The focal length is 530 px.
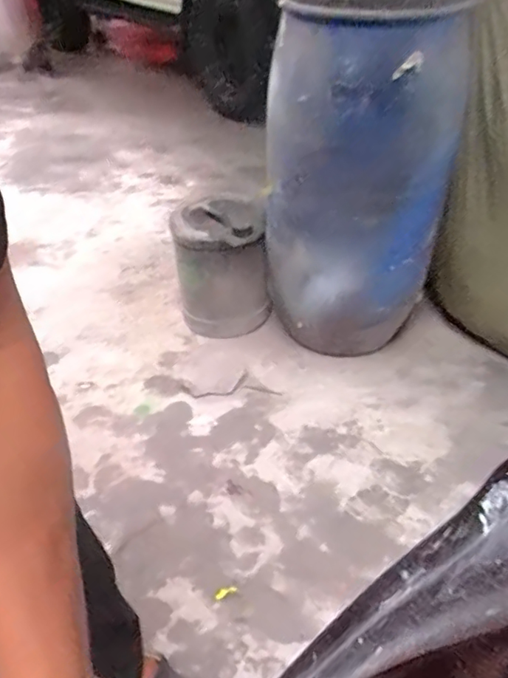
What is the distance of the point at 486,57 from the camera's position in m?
1.262

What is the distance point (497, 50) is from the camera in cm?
120.4

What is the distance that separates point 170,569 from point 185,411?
44.2 centimetres

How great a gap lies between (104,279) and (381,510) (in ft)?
4.246

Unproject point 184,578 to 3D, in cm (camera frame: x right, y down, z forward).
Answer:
(-14.5, 50.2, 111.3)

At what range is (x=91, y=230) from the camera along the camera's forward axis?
2.211 m

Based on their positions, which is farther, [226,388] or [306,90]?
[226,388]

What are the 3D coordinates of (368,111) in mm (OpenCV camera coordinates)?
(254, -503, 1178)

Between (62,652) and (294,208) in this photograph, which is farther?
(294,208)

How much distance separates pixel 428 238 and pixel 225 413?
2.279 feet

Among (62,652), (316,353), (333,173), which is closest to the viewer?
(62,652)

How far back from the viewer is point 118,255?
2087 mm

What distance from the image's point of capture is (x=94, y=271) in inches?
79.85

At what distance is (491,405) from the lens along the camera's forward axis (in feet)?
4.948

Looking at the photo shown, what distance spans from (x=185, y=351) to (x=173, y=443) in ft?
1.058

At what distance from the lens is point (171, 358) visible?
160.0 centimetres

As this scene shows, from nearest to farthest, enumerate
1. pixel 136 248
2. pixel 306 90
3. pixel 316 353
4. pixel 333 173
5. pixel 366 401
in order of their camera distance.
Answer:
pixel 306 90 → pixel 333 173 → pixel 366 401 → pixel 316 353 → pixel 136 248

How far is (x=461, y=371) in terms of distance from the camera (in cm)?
155.2

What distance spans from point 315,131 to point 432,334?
70.8cm

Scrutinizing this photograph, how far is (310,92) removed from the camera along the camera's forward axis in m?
1.168

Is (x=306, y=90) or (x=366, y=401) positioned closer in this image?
(x=306, y=90)

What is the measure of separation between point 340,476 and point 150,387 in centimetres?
59.2

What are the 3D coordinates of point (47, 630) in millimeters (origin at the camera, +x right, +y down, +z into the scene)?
(-108, 152, 278)
